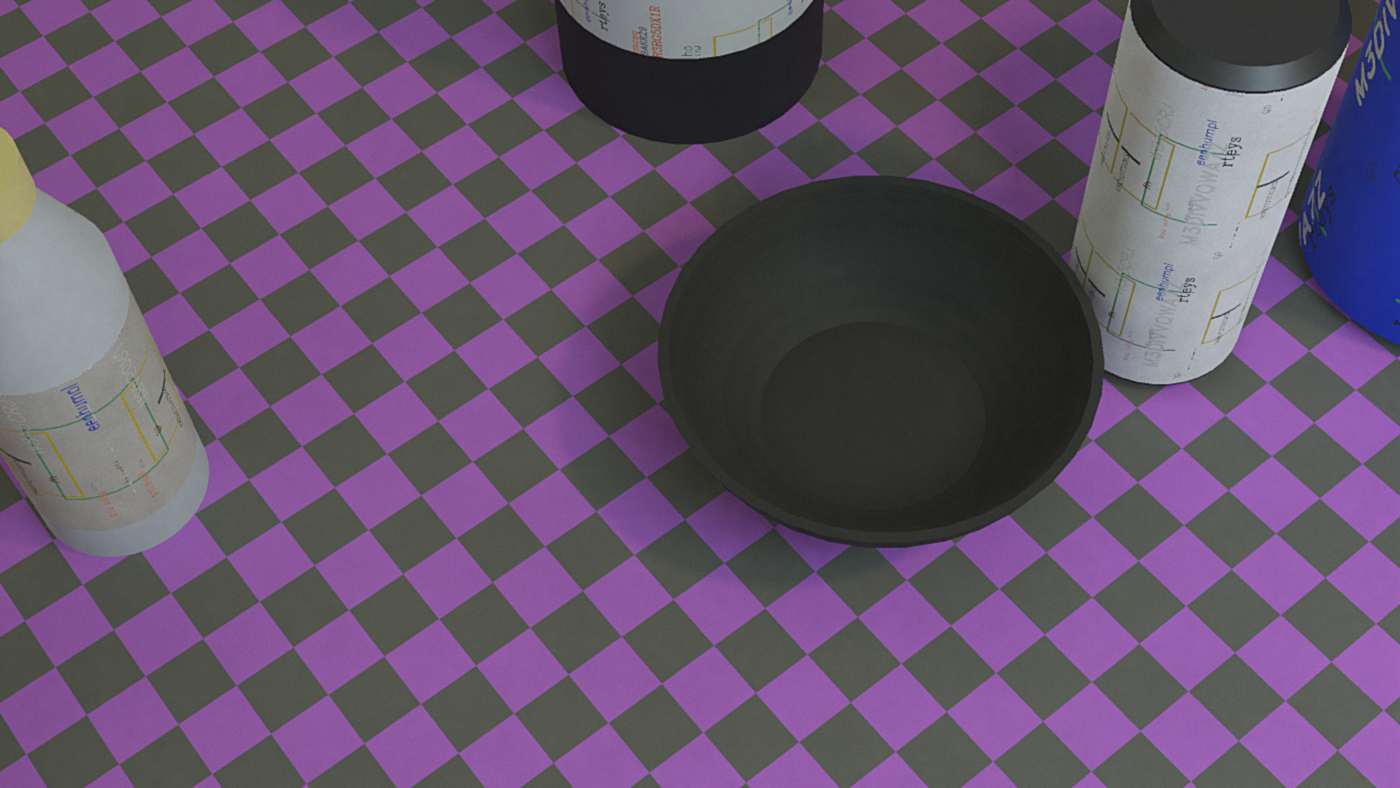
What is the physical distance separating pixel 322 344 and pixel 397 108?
0.314 ft

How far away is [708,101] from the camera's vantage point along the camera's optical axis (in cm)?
59.2

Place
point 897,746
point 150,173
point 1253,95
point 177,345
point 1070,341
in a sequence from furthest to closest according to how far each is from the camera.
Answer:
1. point 150,173
2. point 177,345
3. point 1070,341
4. point 897,746
5. point 1253,95

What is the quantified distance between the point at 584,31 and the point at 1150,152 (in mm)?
193

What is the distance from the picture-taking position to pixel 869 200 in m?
0.55

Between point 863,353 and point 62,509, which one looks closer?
point 62,509

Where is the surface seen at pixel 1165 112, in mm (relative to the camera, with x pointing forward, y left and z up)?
(459, -114, 69)

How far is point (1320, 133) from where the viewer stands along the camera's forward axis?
60.4cm

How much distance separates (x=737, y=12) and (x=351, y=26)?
0.500 ft

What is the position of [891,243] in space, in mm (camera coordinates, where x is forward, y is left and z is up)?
(558, -57, 45)

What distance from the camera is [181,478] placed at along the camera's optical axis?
0.52 metres

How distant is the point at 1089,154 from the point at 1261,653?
0.582 ft

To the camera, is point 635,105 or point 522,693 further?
point 635,105

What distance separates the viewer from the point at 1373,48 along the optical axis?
1.658 feet

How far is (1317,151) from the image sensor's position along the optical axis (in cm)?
60.0

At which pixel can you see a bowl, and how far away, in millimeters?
(880,360), 555 millimeters

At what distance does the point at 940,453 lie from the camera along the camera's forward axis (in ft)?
1.76

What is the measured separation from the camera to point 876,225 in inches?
21.91
